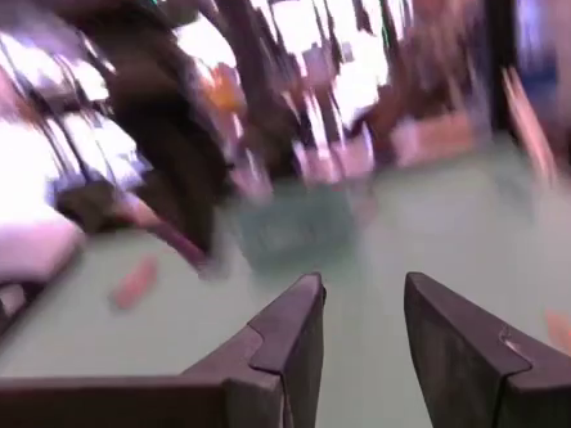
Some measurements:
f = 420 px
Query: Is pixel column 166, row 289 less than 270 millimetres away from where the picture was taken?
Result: no
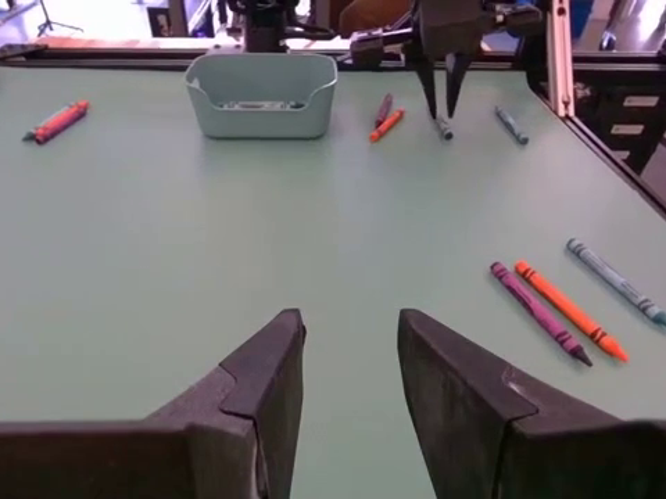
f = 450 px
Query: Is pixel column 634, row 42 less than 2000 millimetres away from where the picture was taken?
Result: no
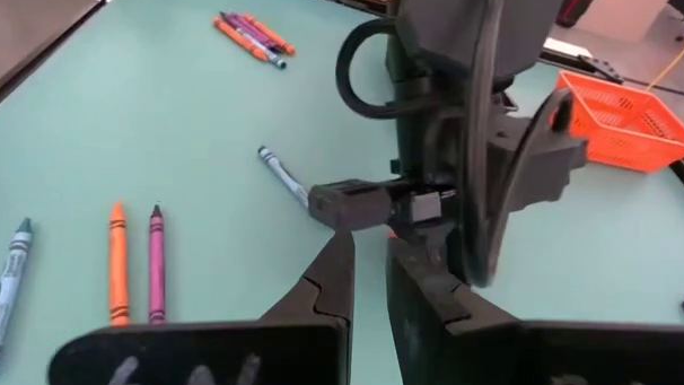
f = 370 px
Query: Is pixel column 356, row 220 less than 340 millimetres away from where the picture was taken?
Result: yes
